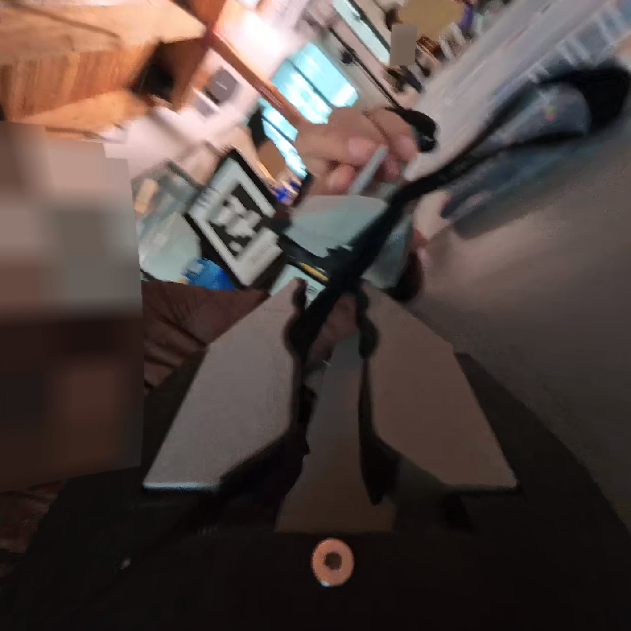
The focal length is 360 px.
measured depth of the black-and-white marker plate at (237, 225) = 94.6 centimeters
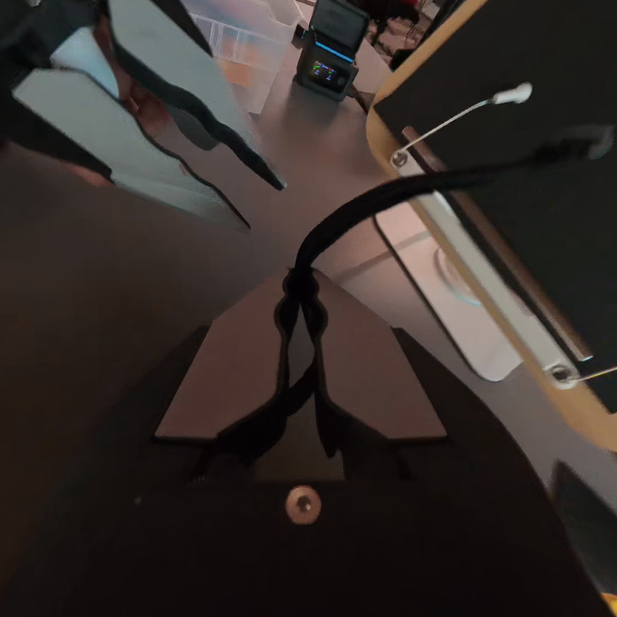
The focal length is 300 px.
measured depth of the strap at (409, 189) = 11.8 centimeters
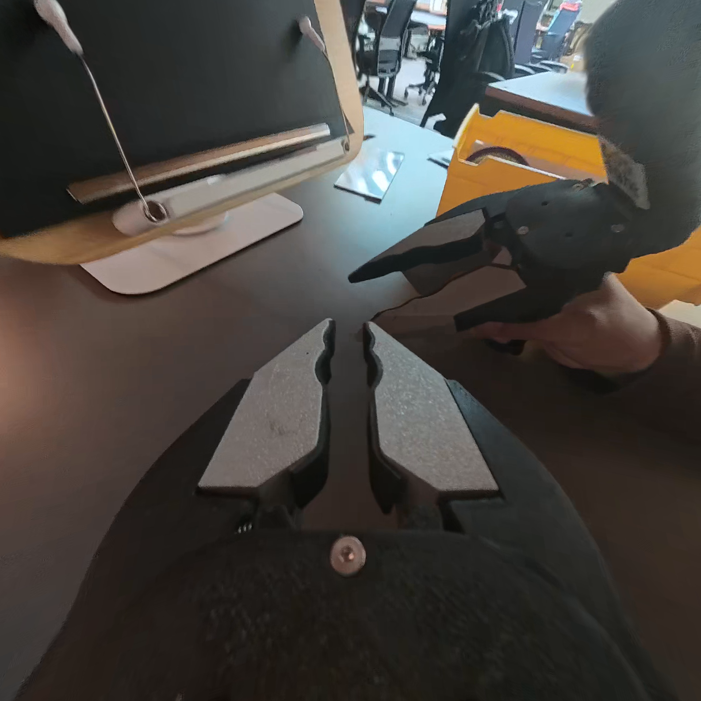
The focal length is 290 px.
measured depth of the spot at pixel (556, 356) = 22.7 centimeters
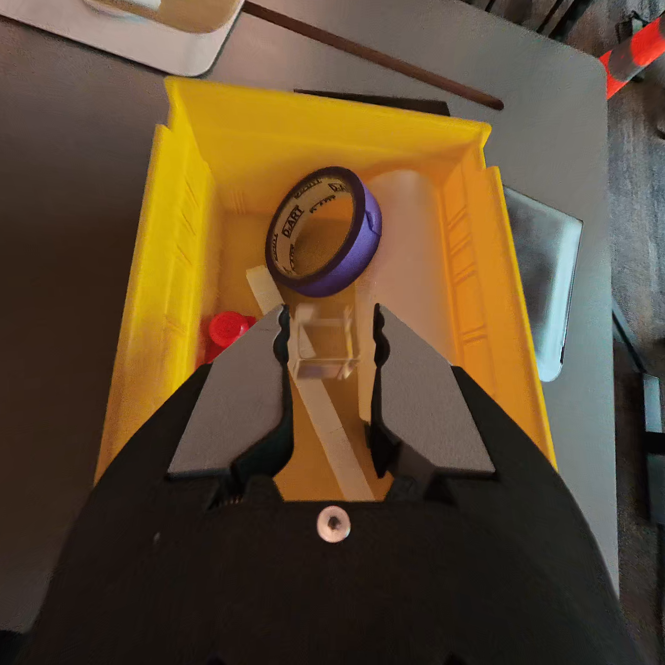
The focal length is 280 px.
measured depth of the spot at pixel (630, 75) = 96.6 centimeters
